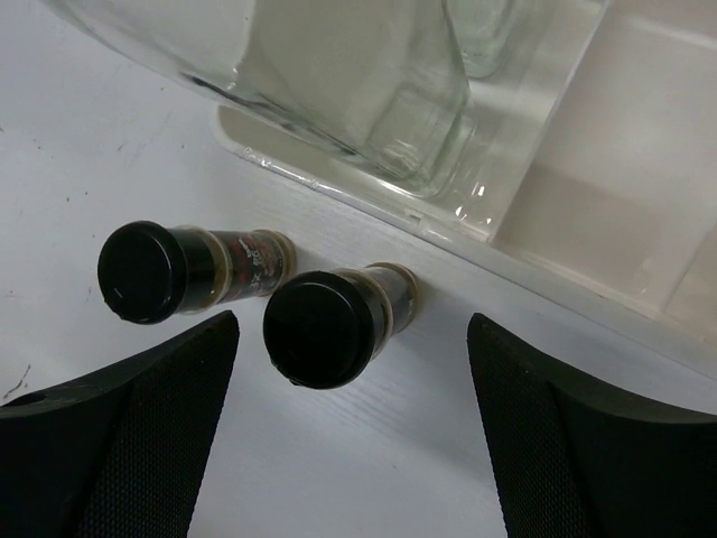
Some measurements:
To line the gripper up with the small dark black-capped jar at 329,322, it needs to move 7 millimeters left.
